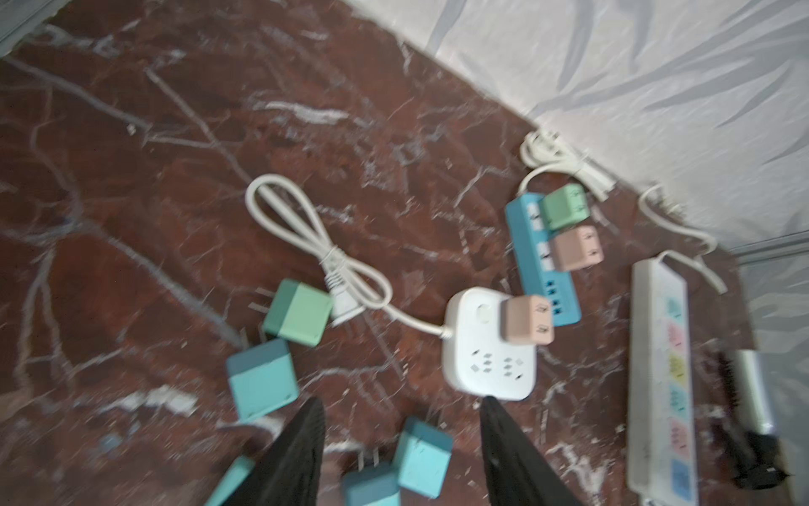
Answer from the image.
Ignoring the half of the frame that the pink plug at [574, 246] is in, which half remains to look at, left or right?
(1) left
(2) right
(1) left
If you ran np.flipud on the photo, which side would the pink plug appear on, right or left?
(1) left
(2) right
(2) right
